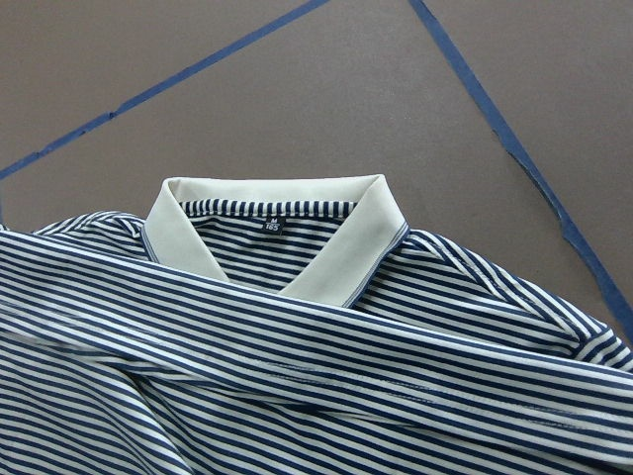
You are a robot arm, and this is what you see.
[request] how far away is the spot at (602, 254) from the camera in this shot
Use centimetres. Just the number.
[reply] 26.1
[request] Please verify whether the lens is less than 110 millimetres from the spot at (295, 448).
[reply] no
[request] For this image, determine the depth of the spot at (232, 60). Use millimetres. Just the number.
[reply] 382
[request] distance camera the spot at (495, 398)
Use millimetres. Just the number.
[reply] 203
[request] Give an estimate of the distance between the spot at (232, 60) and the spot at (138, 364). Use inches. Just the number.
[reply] 10.1
